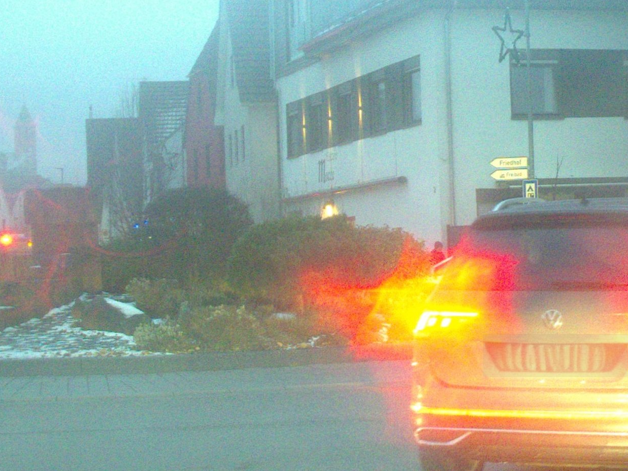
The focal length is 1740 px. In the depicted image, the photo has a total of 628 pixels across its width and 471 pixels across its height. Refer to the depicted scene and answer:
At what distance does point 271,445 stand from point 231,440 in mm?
624

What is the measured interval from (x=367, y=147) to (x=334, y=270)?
29687 mm

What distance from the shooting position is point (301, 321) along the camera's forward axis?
62.3 ft

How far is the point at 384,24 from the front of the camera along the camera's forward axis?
1783 inches

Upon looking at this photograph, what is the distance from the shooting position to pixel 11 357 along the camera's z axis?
57.0 ft

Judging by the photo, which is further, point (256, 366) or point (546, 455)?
point (256, 366)

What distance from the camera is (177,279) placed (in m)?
21.3

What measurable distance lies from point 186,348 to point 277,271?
1.91 meters

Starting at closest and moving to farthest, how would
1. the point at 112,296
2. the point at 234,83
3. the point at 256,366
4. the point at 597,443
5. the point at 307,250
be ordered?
the point at 597,443 < the point at 256,366 < the point at 307,250 < the point at 112,296 < the point at 234,83

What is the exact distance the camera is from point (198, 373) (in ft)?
55.8

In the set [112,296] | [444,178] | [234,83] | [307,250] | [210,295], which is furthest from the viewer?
[234,83]

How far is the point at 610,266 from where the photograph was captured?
843 cm

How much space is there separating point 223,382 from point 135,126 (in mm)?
52656

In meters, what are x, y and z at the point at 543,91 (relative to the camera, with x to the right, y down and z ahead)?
(5.66, -3.54, 42.76)

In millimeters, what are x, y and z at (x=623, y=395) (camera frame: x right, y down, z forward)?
(1500, 769, 8376)

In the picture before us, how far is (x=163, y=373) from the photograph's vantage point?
55.7 ft

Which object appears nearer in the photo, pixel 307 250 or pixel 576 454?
pixel 576 454

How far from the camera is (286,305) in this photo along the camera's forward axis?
22279 millimetres

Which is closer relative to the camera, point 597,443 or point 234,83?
point 597,443

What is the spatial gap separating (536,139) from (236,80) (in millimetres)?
27113

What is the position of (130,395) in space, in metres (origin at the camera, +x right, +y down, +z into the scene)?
(-1.57, 1.36, 14.91)

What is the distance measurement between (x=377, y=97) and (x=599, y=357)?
129ft

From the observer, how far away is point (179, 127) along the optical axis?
68584mm
